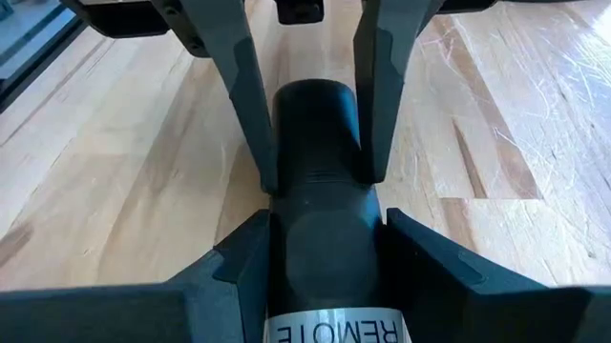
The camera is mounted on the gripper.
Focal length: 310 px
Input: camera to the surface at [326, 147] distance pls
In cm, please. Format: JSON
Output: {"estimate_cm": 11.3}
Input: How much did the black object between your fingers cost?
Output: I can't tell its price from this photo.
Input: Find the depth of the spot located at [317, 143]. In cm, please. Format: JSON
Output: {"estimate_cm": 11.5}
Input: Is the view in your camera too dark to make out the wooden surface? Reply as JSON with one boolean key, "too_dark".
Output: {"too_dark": false}
Input: Compute the norm of the vector from the surface at [279, 284] to the spot located at [317, 143]. In cm, please. Format: JSON
Output: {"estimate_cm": 5.2}
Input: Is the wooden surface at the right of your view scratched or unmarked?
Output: Scratched
